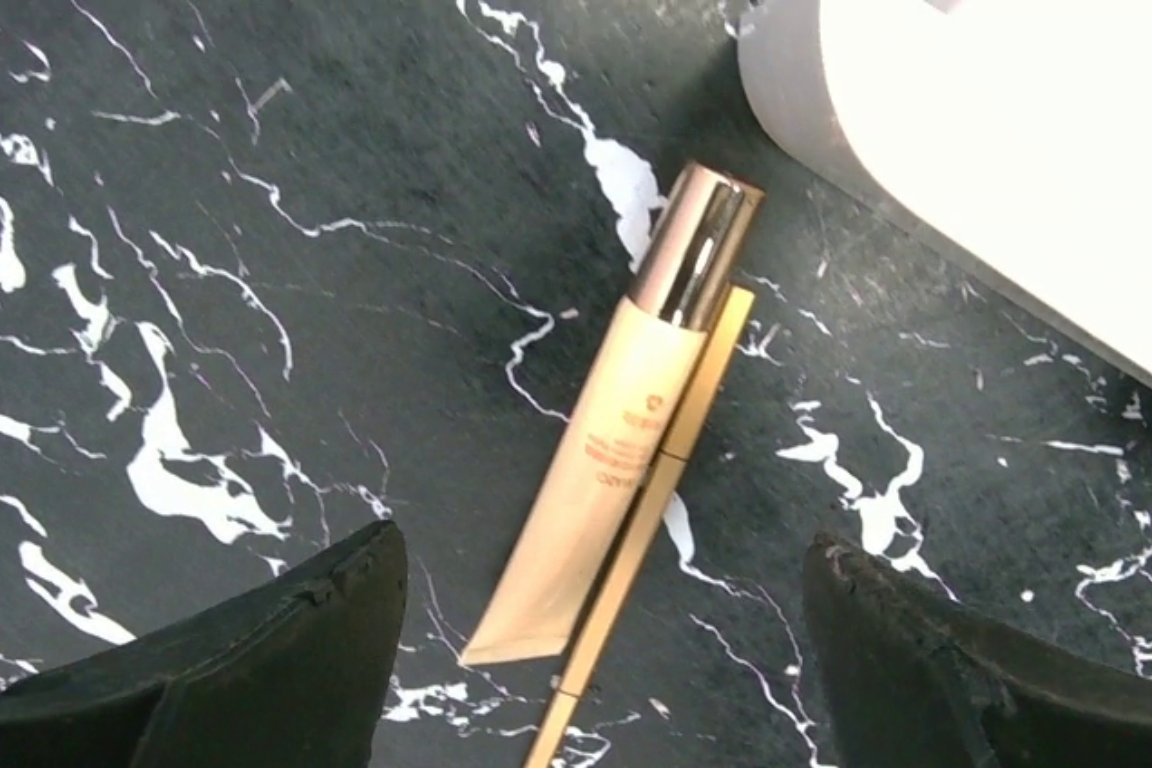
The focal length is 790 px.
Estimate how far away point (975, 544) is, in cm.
18.9
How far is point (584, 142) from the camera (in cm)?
15.4
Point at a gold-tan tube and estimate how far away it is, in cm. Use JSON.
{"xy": [674, 303], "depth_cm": 15.0}
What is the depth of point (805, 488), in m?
0.18
